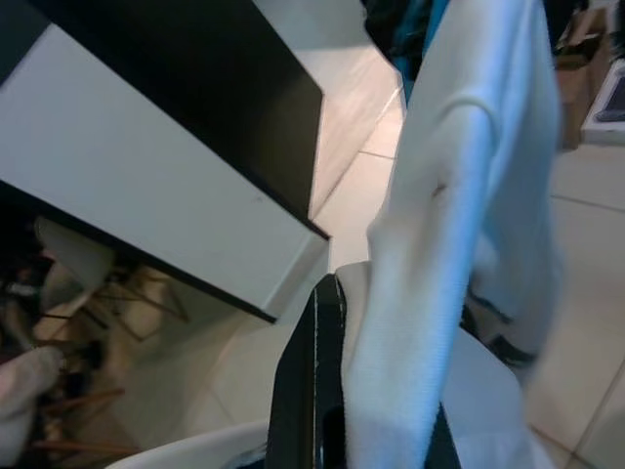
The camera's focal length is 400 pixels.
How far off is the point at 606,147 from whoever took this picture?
1.038 meters
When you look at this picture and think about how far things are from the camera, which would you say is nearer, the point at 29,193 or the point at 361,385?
the point at 361,385
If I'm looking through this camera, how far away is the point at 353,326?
0.074 meters
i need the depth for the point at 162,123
0.912 meters
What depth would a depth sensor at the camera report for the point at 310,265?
1.328 meters
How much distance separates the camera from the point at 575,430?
0.825 meters
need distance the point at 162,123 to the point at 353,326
0.950 meters
